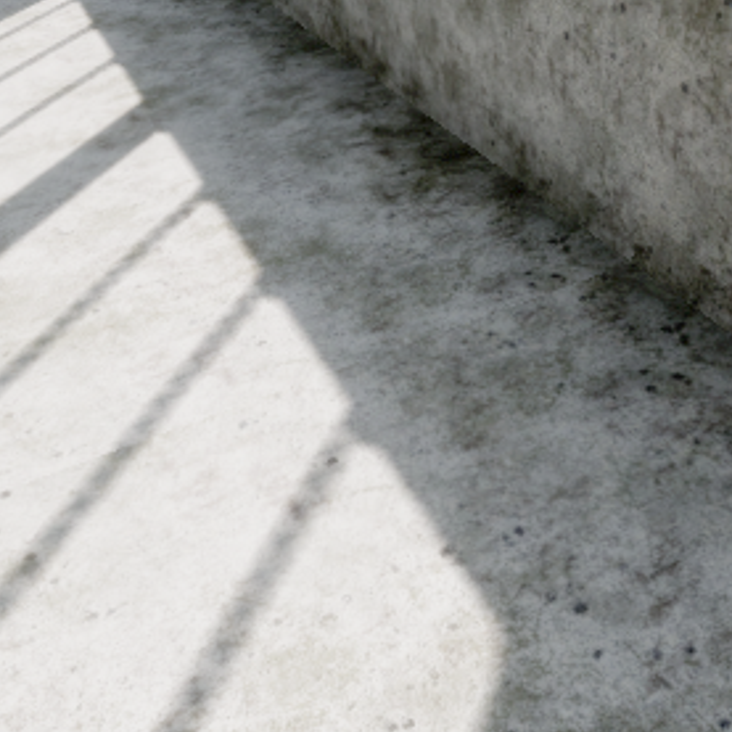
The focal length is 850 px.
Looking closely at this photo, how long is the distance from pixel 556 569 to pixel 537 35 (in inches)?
64.7

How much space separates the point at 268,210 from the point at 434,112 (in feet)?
2.90

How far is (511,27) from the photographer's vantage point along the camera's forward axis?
105 inches

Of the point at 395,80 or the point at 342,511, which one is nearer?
the point at 342,511

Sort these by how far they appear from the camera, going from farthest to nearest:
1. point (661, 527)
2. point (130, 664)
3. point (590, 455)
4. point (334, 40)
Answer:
point (334, 40) → point (590, 455) → point (661, 527) → point (130, 664)

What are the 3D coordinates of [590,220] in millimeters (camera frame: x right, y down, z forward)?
(700, -463, 2654)

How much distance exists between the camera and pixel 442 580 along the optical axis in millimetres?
1753

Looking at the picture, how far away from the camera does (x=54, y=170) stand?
3426mm

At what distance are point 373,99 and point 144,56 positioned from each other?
1511 mm

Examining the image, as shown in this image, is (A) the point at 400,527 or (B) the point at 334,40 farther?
(B) the point at 334,40

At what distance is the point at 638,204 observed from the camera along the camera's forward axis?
7.90ft

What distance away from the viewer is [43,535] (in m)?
1.94

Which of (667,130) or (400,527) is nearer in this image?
(400,527)

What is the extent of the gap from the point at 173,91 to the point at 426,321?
2.26 m

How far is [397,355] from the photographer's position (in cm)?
231

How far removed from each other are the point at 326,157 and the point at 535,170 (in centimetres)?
85

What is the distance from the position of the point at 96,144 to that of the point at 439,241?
1.75 metres

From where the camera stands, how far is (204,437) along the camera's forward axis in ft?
7.00

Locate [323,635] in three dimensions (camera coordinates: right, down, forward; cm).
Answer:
(-9, 52, 168)

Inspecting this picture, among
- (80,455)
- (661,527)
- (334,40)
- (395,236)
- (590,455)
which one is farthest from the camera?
(334,40)

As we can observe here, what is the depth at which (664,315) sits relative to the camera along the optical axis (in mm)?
2330

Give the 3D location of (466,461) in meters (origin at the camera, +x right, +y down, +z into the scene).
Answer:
(0.23, 0.22, 1.99)

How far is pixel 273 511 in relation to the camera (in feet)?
6.33
